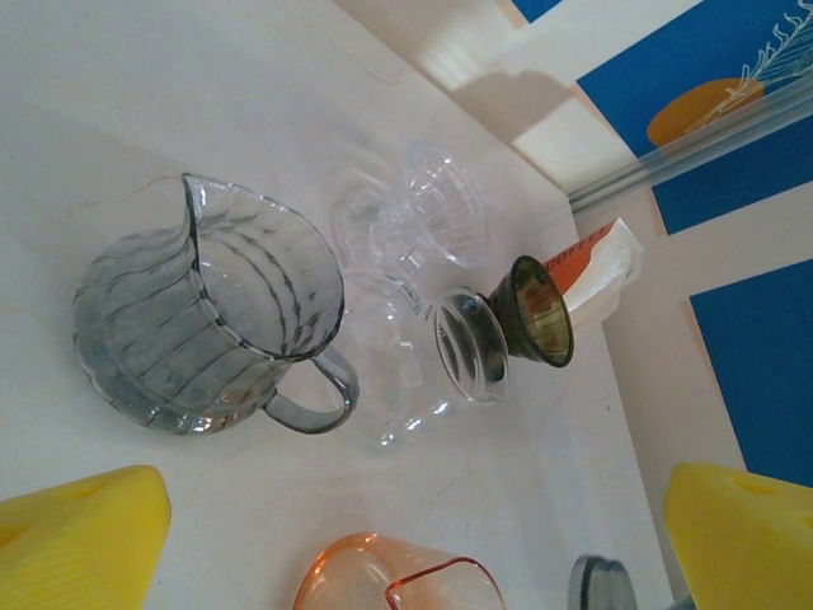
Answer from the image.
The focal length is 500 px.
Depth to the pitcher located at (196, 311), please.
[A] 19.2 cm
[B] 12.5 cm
[A] 19.2 cm
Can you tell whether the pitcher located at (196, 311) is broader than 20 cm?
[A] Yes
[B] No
[B] No
